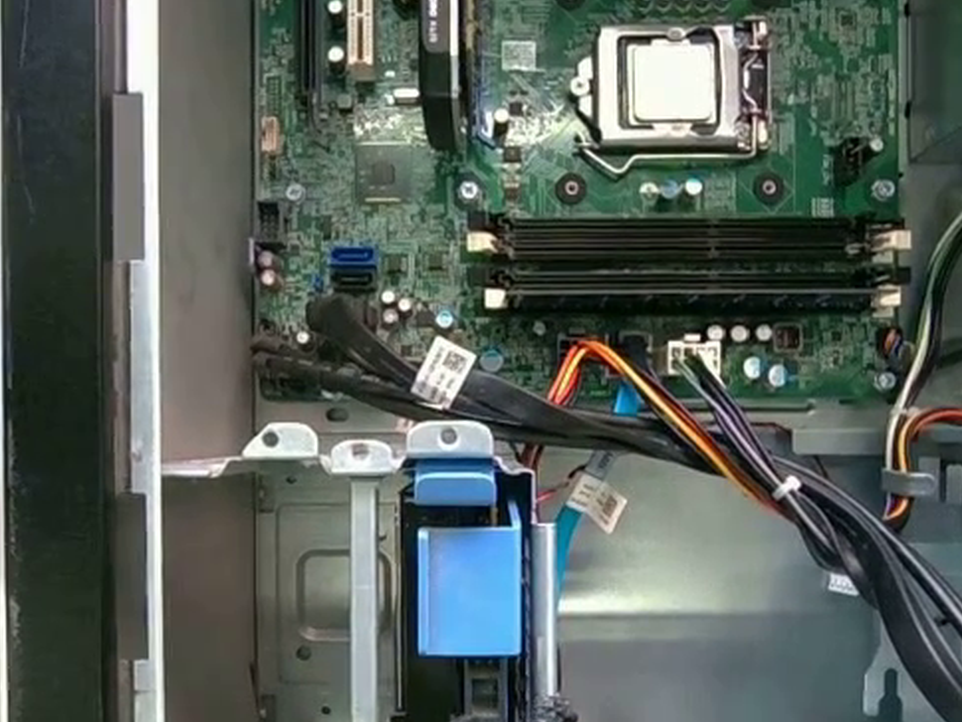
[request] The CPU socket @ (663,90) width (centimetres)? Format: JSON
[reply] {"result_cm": 4.9}
